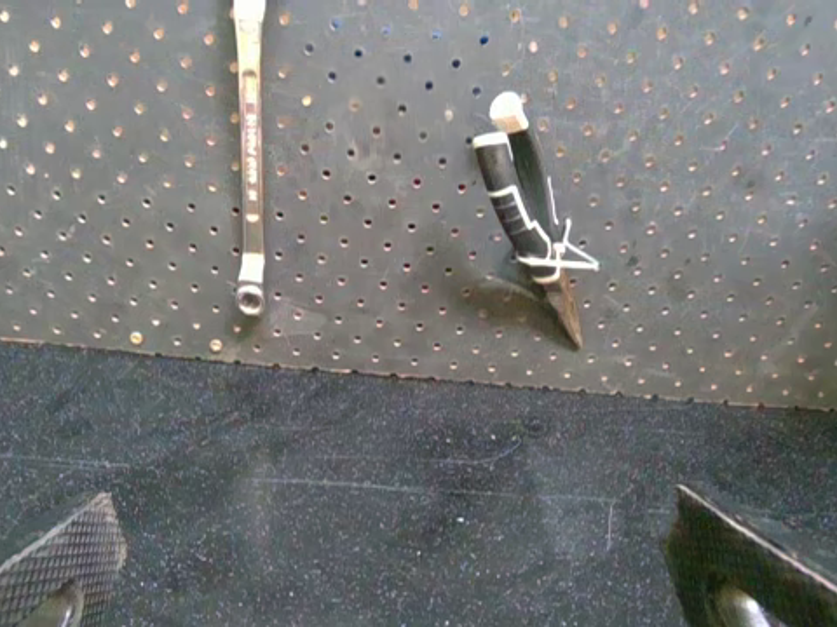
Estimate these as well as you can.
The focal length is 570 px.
Calculate the end-effector-frame translation, excluding approach, that aligns the gripper with the point at 248,159. (Unit: cm)
=> left: 8.7 cm / up: 1.2 cm
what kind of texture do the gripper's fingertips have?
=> the left one clearly has a fine crosshatched, grid-like texture.
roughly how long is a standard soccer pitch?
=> usually about 100 to 110 metres long.
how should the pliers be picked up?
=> grip them around the handles and keep clear of the pointed tip, lifting gently in case they're held to the board.
How far in the gripper's pointing direction does the point at 248,159 lie beyond the fingertips, in cm?
=> 23.9 cm
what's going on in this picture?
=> a wrench and a pair of pliers with dark handles are on a grey board full of holes, next to a dark speckled surface, with two gripper fingers at the bottom corners.
Left/right offset of the pegboard at 740,194 with respect to the end effector, in cm?
=> right: 19.3 cm
